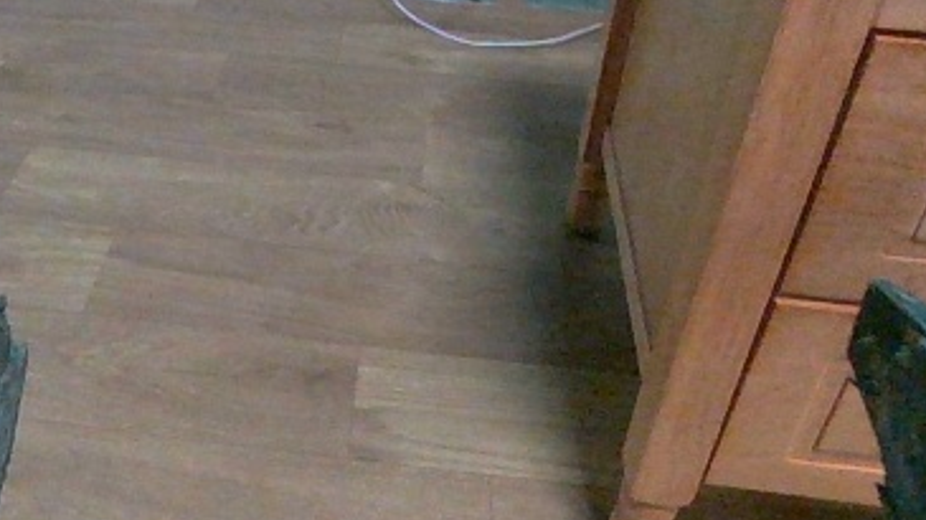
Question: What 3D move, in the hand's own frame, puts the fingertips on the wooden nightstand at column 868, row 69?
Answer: right: 8.9 inches, down: 4.9 inches and forward: 12.2 inches

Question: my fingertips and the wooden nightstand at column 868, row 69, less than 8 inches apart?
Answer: no

